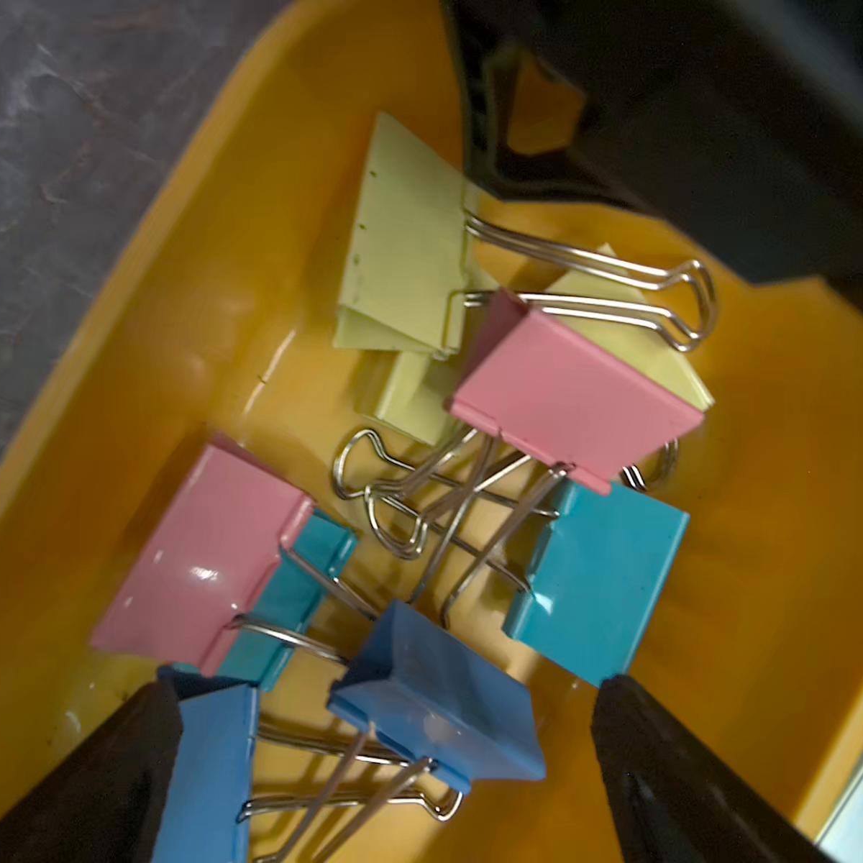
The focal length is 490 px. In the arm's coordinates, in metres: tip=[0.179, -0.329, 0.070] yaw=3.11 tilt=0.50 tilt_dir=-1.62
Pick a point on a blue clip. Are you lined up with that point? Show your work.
Blue clip: pixel (605, 549)
Going straight down, the gripper lands at: (386, 644)
Gap right in the image ≈ 0.060 m
Gap up in the image ≈ 0.020 m
Image right, in the arm's axes = (cos(yaw), sin(yaw)) = (cos(3.11), sin(3.11)) = (-1.000, 0.032)
Image up, in the arm's axes = (-sin(yaw), cos(yaw)) = (-0.032, -1.000)
Move = gap right × image right + gap up × image up = 0.060 × (-1.000, 0.032) + 0.020 × (-0.032, -1.000) = (-0.061, -0.018) m
Target = tip + move = (0.179, -0.329) + (-0.061, -0.018) = (0.118, -0.347) m
Distance to move = √((-0.061)² + (-0.018)²) = 0.064 m
Lined up (within 0.02 m)? 0.064 ≥ 0.02, so no
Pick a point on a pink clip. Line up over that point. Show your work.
Pink clip: pixel (547, 393)
Going straight down, the gripper lands at: (386, 644)
Gap right in the image ≈ 0.040 m
Gap up in the image ≈ 0.058 m
Image right, in the arm's axes = (cos(yaw), sin(yaw)) = (cos(3.11), sin(3.11)) = (-1.000, 0.032)
Image up, in the arm's axes = (-sin(yaw), cos(yaw)) = (-0.032, -1.000)
Move = gap right × image right + gap up × image up = 0.040 × (-1.000, 0.032) + 0.058 × (-0.032, -1.000) = (-0.042, -0.057) m
Target = tip + move = (0.179, -0.329) + (-0.042, -0.057) = (0.137, -0.386) m
Distance to move = √((-0.042)² + (-0.057)²) = 0.071 m
Lined up before moving (within 0.02 m)? 0.071 ≥ 0.02, so no
